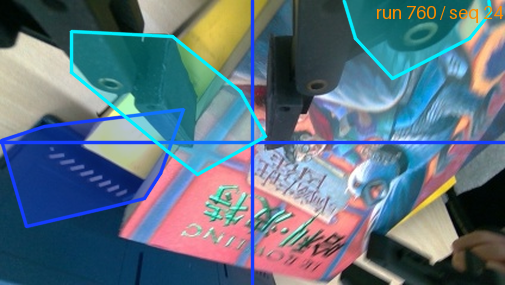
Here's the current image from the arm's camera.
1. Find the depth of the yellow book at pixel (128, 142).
It's 11.9 cm away.
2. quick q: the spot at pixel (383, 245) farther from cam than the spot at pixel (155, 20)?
yes
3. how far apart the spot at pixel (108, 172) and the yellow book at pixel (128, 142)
Around 7.4 cm.
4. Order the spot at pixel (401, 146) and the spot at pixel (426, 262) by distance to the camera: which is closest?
Looks like the spot at pixel (401, 146).
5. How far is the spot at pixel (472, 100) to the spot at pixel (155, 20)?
Looks like 17.5 cm.
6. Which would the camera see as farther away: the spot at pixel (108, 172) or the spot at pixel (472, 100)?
The spot at pixel (108, 172) is deeper.
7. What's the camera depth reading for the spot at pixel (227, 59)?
Estimated at 10.8 cm.
